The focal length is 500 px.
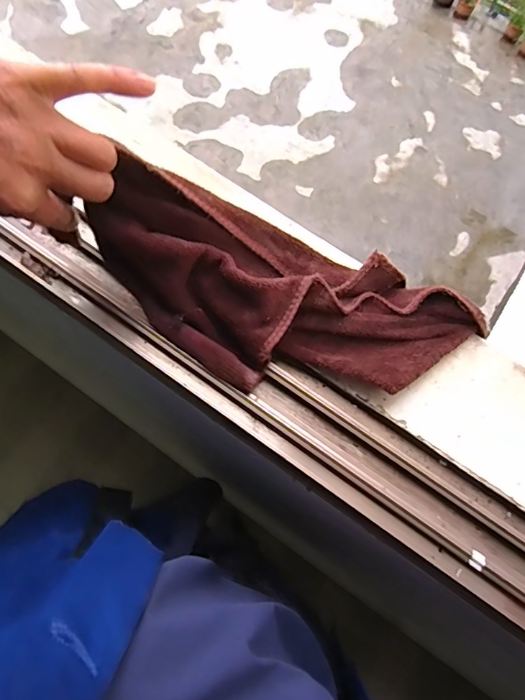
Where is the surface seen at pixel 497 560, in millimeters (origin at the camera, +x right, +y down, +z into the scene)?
(148, 133, 317)

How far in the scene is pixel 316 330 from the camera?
34.8 centimetres

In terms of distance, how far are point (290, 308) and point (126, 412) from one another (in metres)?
0.841

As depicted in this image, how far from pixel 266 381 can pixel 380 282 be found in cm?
11.0

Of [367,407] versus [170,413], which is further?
[170,413]

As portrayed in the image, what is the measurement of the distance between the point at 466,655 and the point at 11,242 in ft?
2.894

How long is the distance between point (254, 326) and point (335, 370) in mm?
65

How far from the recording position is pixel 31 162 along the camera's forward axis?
0.241 meters

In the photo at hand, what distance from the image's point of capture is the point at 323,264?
1.220 ft

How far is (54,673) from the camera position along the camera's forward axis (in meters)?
0.151

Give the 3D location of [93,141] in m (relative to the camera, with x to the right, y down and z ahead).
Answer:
(-0.086, -0.106, 0.256)

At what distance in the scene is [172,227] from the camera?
1.036 feet

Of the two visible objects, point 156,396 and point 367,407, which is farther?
point 156,396

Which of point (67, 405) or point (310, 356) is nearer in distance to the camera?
point (310, 356)

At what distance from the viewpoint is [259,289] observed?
0.320 metres

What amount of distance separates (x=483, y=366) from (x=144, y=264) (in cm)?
25.3

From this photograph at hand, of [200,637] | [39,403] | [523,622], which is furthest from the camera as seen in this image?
[39,403]

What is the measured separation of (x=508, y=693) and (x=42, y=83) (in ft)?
3.025

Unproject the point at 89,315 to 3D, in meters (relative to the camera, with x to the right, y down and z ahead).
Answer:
(-0.124, -0.025, 0.361)

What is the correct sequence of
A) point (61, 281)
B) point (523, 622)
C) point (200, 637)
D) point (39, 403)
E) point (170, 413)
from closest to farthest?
point (200, 637) < point (523, 622) < point (61, 281) < point (170, 413) < point (39, 403)

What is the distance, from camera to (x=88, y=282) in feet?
1.203

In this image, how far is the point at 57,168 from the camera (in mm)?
251

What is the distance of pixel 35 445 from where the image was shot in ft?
4.330
